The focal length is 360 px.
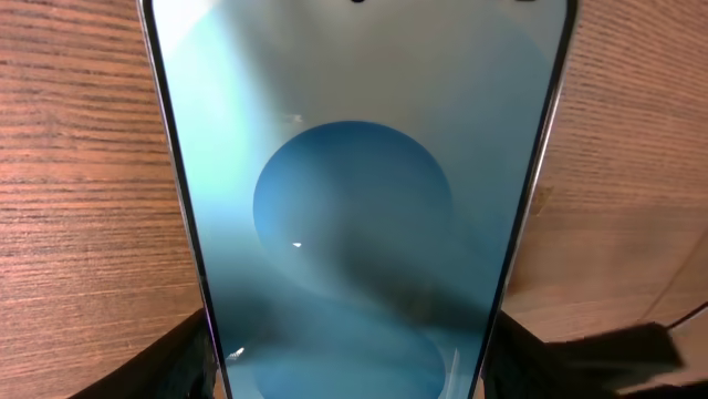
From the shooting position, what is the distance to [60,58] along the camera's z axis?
3.18 inches

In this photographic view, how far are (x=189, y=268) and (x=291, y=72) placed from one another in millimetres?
88

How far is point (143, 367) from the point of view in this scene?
0.206 feet

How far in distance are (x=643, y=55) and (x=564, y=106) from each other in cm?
4.0

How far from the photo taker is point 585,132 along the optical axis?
15.9cm

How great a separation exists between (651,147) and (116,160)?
23.6 cm

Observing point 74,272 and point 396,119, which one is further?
point 74,272

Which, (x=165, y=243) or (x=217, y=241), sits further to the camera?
(x=165, y=243)

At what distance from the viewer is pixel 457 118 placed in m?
0.07

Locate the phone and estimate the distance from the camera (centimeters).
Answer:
(354, 211), 7.3 centimeters

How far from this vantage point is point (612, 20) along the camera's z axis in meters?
0.13

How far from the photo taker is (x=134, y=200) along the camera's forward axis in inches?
4.07

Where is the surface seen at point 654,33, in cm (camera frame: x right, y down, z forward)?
(12.0, -6.7, 14.3)

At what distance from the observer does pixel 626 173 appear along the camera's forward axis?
0.19 meters

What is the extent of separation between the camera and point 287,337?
88mm

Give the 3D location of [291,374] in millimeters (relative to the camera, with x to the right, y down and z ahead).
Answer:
(-17, 46, 94)

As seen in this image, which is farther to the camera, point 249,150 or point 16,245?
point 16,245
